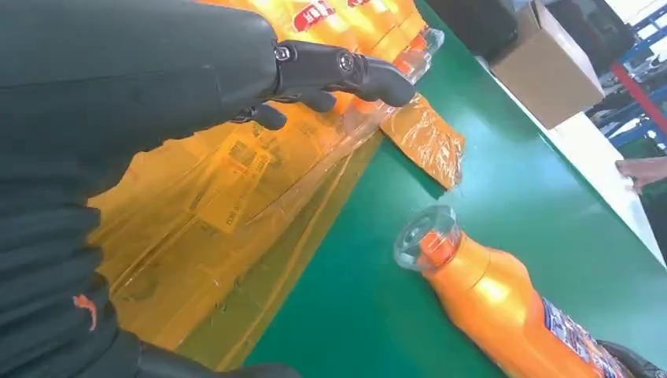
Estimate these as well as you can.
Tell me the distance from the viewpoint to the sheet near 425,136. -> 16.1 inches
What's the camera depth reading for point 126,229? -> 7.1 inches
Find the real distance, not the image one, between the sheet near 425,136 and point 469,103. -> 7.9 inches
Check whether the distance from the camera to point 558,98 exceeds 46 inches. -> no
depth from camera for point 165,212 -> 7.7 inches
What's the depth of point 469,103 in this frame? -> 21.9 inches
